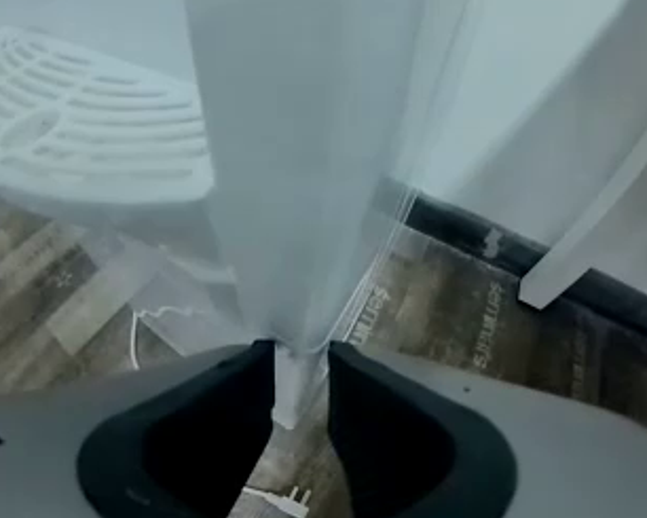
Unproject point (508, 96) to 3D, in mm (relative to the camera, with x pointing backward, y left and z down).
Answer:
(-375, -264, -214)

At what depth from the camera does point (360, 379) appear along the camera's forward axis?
96 millimetres

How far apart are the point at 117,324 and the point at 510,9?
729 millimetres

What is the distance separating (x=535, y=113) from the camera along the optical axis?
37.4cm

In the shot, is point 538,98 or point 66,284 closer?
point 538,98

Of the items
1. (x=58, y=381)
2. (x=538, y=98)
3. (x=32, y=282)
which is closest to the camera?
(x=538, y=98)

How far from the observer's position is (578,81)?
31.3 centimetres

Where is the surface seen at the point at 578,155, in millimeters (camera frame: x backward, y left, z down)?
(-387, -378, -133)

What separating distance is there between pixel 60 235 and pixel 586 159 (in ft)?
3.105

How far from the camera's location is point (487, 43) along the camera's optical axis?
0.334 m

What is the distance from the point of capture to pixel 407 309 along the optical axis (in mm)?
553

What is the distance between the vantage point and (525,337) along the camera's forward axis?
543 mm

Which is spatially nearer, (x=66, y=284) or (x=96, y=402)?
(x=96, y=402)

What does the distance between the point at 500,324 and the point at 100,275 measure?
0.724 m

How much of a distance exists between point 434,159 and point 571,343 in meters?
0.441

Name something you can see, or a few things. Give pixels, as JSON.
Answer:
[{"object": "cabinet door", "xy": [313, 3]}]

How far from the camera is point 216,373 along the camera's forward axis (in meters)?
0.089

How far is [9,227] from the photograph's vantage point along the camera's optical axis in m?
0.527
